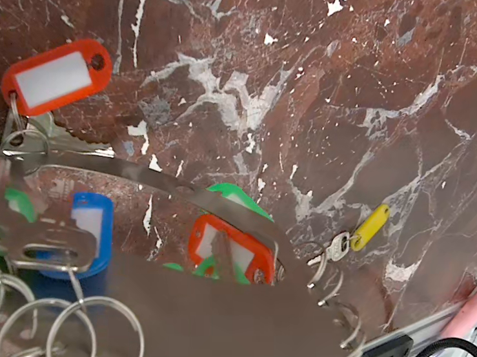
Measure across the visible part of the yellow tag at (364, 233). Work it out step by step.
Physical size: about 4.9 cm
Edges: (350, 248), (389, 207)
Apparent size = sqrt((389 - 350)^2 + (248 - 207)^2) = 57 px
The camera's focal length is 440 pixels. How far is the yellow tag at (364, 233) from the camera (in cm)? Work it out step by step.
Depth = focal length * physical size / apparent size = 440 * 4.9 / 57 = 37.8 cm
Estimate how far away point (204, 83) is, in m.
0.24
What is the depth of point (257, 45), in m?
0.24
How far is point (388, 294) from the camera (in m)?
0.46
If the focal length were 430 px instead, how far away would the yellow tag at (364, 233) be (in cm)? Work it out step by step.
Depth = focal length * physical size / apparent size = 430 * 4.9 / 57 = 37.0 cm
